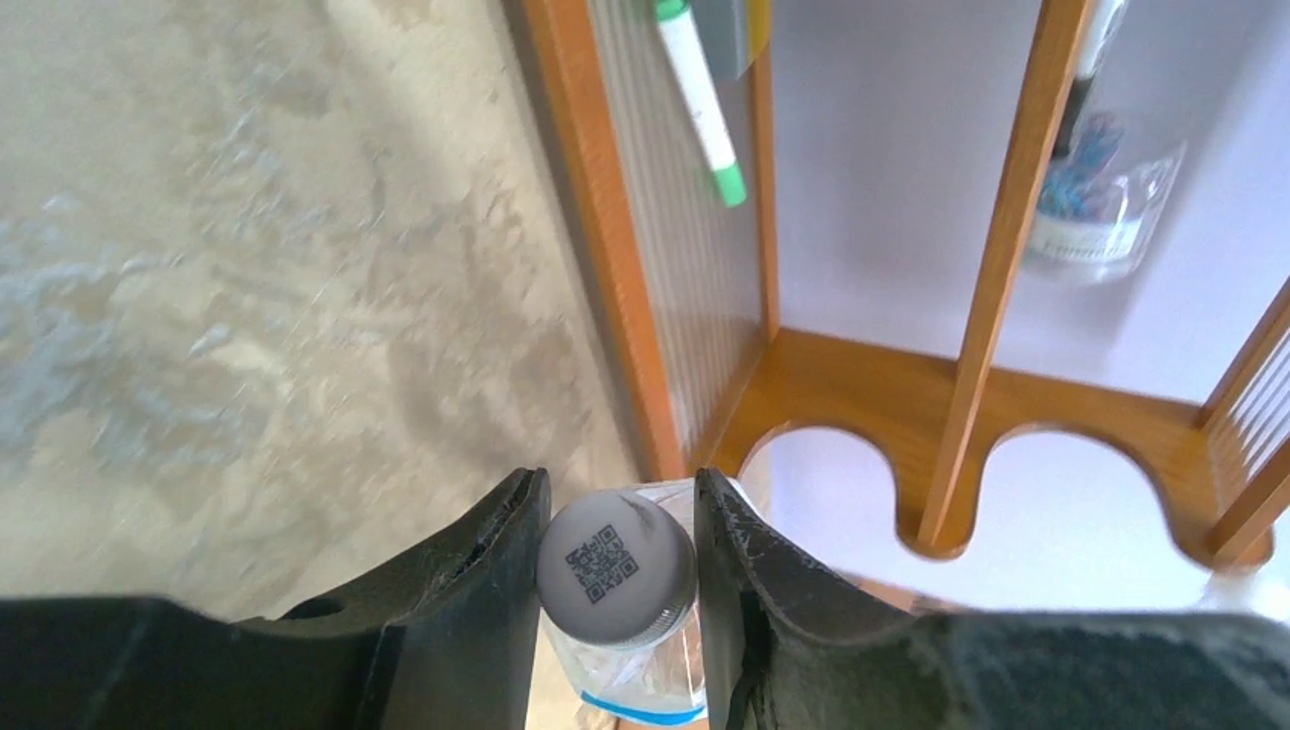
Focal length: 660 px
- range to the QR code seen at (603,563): 12.2 centimeters
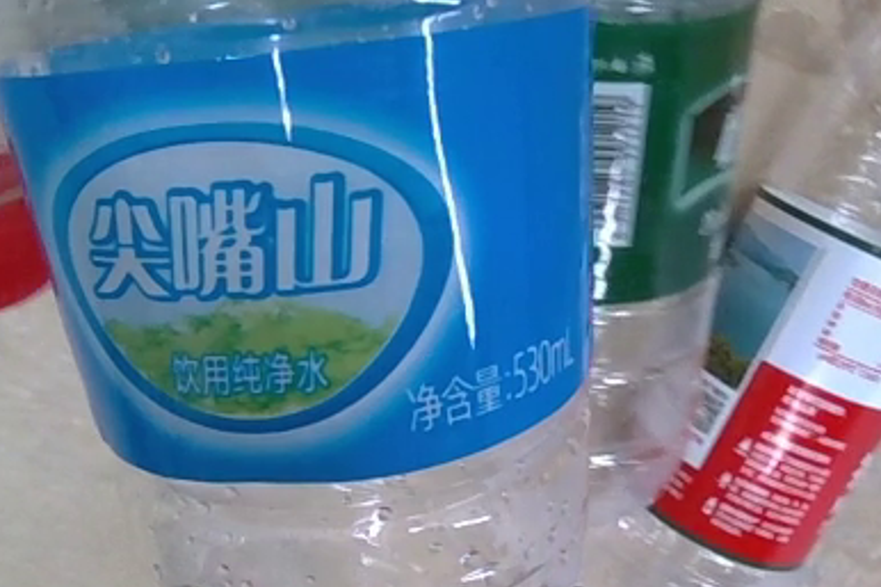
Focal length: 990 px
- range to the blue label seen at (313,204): 8.5 centimeters
